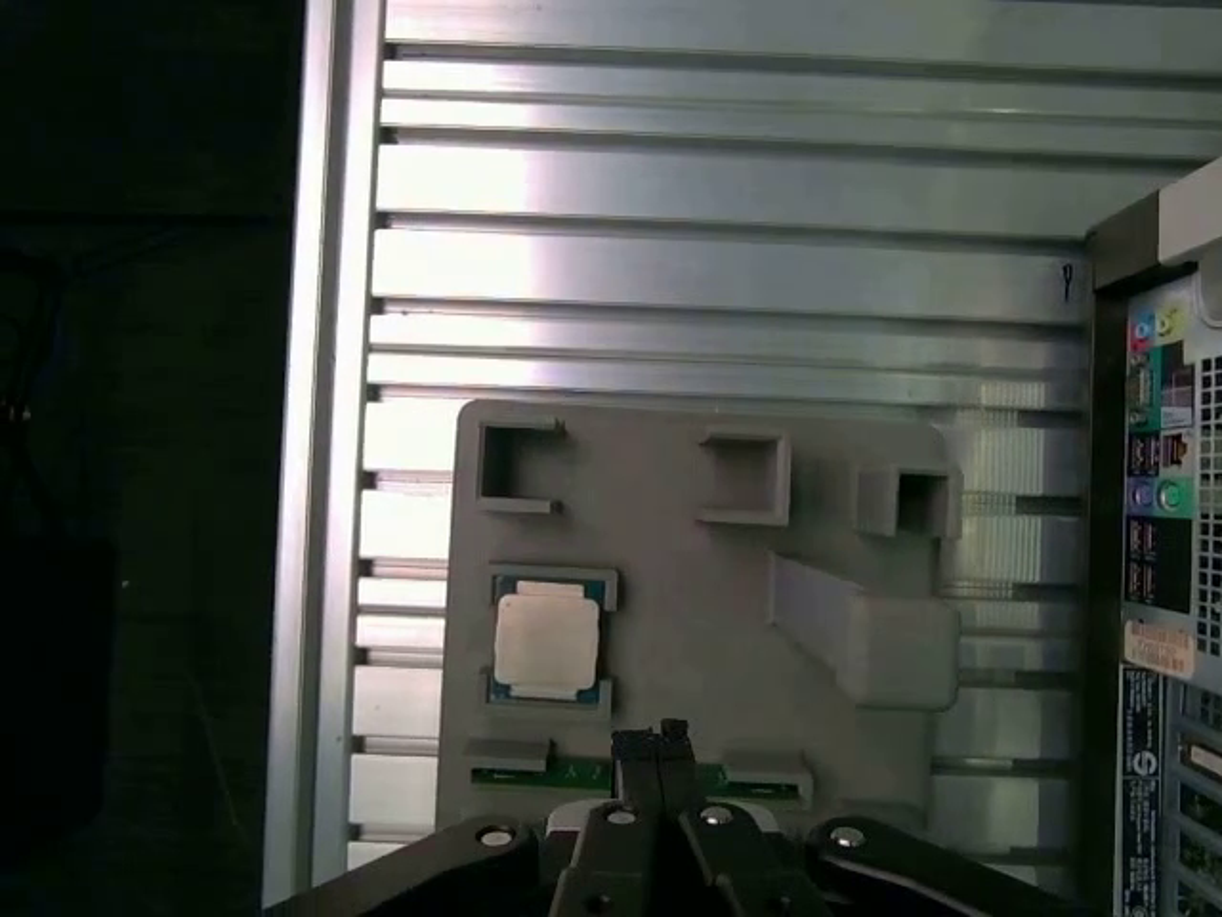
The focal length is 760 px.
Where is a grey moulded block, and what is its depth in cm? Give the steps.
Location: (888, 650)
Edges: (846, 692), (873, 594)
Span in pixels = sqrt((873 - 846)^2 + (692 - 594)^2) = 102 px
True span: about 2.7 cm
Depth = focal length * true span / span in pixels = 760 * 2.7 / 102 = 20.1 cm
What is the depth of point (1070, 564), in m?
0.342
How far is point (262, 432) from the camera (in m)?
1.186
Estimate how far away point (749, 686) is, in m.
0.334
